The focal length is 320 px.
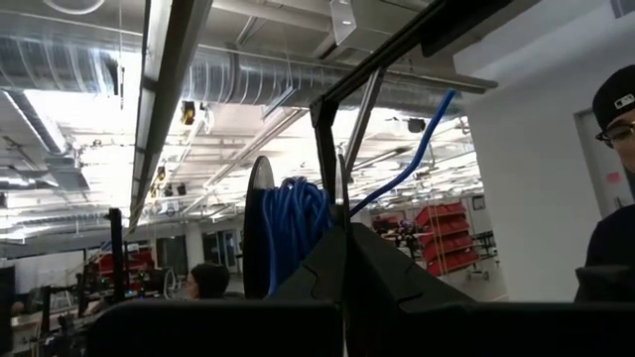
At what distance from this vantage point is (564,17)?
286.3 cm

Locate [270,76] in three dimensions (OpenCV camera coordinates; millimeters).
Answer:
(-418, -890, 2736)

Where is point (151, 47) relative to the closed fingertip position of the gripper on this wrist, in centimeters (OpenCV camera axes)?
(-74.2, -60.3, 127.7)

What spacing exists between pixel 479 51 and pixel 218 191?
4.238m

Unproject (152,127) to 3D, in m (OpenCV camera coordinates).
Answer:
(-1.146, -0.369, 2.191)

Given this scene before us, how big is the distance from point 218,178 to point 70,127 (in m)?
2.202

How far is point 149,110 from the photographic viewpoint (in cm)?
194.1

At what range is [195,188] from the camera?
17.638ft

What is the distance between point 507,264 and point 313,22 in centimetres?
311.2

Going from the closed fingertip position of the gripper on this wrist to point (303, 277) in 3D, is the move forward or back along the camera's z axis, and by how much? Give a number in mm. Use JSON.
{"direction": "back", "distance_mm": 42}

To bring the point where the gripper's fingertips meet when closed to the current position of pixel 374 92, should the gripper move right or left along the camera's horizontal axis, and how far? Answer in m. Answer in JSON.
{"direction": "right", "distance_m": 0.100}

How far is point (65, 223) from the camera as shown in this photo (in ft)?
15.915

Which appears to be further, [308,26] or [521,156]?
[521,156]

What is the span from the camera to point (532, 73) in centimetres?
309.9

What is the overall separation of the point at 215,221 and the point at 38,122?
8.867 feet

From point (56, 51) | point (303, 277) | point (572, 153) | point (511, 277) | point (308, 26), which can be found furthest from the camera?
point (511, 277)

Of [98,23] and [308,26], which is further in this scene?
[308,26]

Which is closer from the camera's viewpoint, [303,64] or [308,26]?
[308,26]

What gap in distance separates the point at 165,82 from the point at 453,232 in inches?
173.45

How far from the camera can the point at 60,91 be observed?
2.193 m

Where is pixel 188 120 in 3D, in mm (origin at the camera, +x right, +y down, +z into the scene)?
(-1420, -657, 3461)

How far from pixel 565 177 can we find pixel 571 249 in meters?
0.686

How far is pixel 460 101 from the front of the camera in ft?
11.961

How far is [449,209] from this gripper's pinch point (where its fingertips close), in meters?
5.134

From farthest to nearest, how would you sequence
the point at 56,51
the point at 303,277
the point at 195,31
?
1. the point at 56,51
2. the point at 195,31
3. the point at 303,277

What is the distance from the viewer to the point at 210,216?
530.0cm

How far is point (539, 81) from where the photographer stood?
3.063 meters
